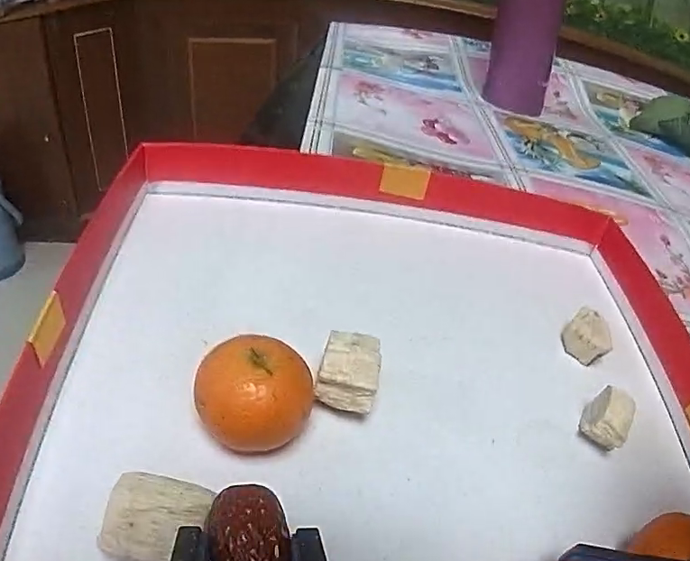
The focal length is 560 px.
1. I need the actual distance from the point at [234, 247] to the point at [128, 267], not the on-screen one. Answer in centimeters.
4.8 cm
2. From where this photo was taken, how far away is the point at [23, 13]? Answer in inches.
43.2 in
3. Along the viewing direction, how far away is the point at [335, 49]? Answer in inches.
22.7 in
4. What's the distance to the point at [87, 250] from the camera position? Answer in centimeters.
19.7 cm
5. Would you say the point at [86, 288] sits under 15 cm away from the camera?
No
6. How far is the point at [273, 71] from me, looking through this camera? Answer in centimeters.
136.0 cm
